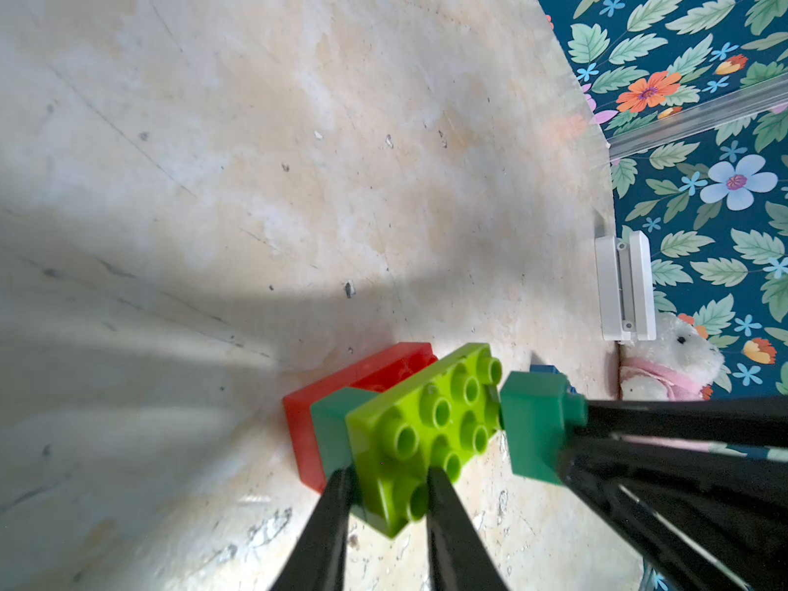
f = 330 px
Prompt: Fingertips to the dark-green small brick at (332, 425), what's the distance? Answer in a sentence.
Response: The separation between the fingertips and the dark-green small brick at (332, 425) measures 2.4 cm.

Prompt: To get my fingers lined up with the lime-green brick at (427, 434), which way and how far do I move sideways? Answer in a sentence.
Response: The lateral offset of the lime-green brick at (427, 434) from the gripper fingertips is 1.0 cm to the right.

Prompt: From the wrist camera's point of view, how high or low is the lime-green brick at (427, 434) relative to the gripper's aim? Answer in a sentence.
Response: Looking through the wrist camera, the vertical separation between the gripper's forward line and the lime-green brick at (427, 434) is 1.5 cm up.

